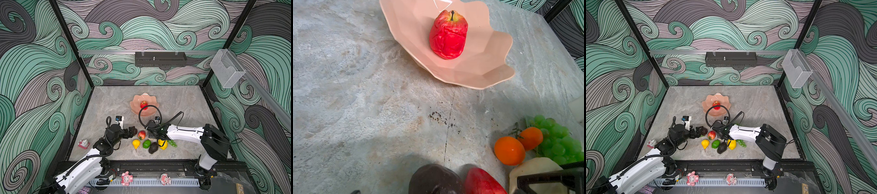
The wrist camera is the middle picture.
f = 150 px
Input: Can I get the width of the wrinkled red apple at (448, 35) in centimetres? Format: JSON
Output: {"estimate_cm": 6.4}
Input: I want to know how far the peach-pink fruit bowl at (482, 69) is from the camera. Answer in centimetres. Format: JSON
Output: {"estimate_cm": 30.4}
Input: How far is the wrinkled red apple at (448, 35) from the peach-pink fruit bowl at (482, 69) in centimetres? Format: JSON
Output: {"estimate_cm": 9.3}
